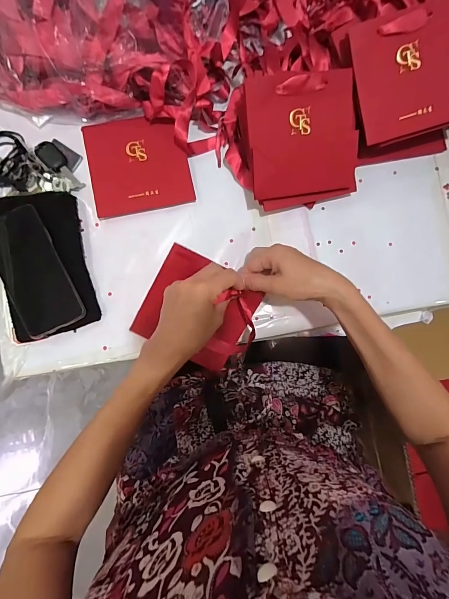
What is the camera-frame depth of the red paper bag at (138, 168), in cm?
46.4
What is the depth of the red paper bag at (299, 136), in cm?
42.0
